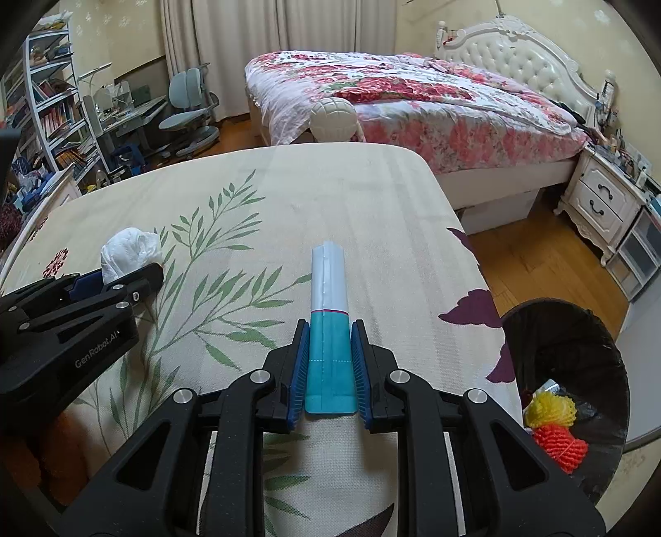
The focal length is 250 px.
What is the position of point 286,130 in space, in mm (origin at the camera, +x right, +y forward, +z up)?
(-99, 494, 296)

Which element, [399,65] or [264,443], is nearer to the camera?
[264,443]

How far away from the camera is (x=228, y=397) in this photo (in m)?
0.06

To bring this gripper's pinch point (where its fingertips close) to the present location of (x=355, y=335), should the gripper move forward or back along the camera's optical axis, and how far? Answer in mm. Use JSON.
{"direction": "back", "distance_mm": 22}

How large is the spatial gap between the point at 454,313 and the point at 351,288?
2.46 inches

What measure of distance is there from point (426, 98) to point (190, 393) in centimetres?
71.5

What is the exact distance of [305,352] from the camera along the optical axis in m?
0.10

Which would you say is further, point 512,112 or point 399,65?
point 399,65

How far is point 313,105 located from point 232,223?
0.40 m

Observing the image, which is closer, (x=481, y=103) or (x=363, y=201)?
(x=363, y=201)

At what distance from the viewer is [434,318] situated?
0.13 m

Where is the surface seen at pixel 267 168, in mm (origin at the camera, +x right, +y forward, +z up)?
(-65, 241, 100)

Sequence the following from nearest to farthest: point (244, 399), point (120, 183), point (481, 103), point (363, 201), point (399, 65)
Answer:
point (244, 399), point (363, 201), point (120, 183), point (481, 103), point (399, 65)

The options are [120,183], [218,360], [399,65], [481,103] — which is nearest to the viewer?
[218,360]

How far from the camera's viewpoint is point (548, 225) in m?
1.13

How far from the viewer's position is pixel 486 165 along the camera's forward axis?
0.70 m

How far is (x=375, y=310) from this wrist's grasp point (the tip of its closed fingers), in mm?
27

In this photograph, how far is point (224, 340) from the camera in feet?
0.41

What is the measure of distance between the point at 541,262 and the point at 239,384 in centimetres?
139.7

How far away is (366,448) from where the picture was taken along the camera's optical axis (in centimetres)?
9.0

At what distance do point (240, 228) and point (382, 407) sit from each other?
0.16 m

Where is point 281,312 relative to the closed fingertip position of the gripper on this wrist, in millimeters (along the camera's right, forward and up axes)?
(-28, 7, 11)

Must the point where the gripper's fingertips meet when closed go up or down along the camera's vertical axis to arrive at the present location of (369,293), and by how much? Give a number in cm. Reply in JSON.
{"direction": "up", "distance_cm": 2.1}

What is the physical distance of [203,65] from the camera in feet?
5.25

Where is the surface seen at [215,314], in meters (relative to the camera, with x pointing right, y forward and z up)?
(-0.067, 0.134, -0.028)

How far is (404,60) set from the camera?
5.018 ft

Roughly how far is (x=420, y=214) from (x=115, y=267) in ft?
0.73
